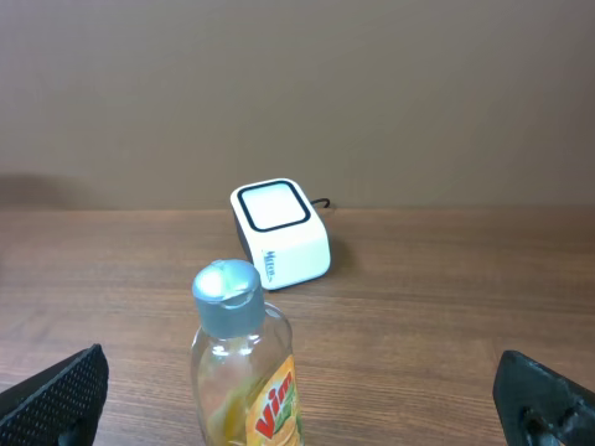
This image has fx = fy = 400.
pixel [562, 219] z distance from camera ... 535 mm
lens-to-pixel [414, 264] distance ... 474 mm
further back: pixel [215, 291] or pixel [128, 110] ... pixel [128, 110]
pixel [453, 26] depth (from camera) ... 494 mm
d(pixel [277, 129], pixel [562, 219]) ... 416 mm
